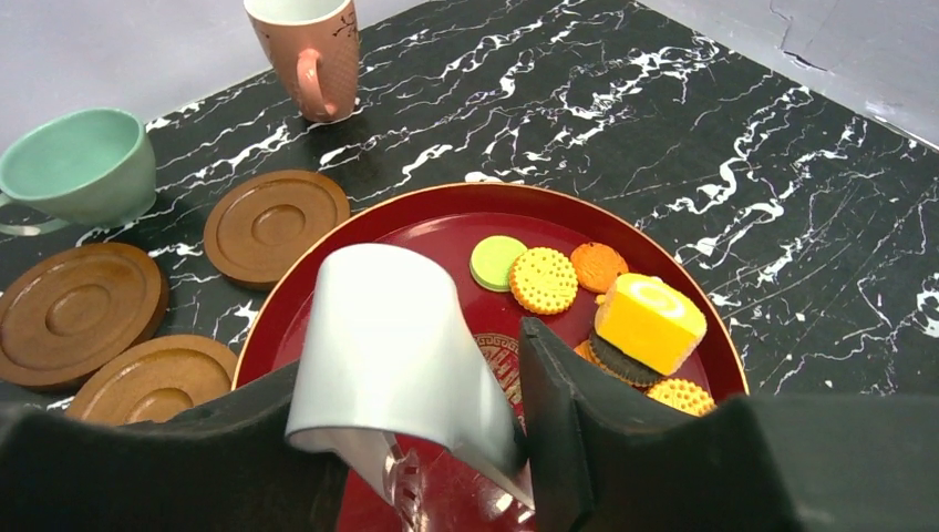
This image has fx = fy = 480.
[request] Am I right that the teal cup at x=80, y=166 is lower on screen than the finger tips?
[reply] no
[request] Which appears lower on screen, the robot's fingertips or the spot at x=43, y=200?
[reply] the robot's fingertips
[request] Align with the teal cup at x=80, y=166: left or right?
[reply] left
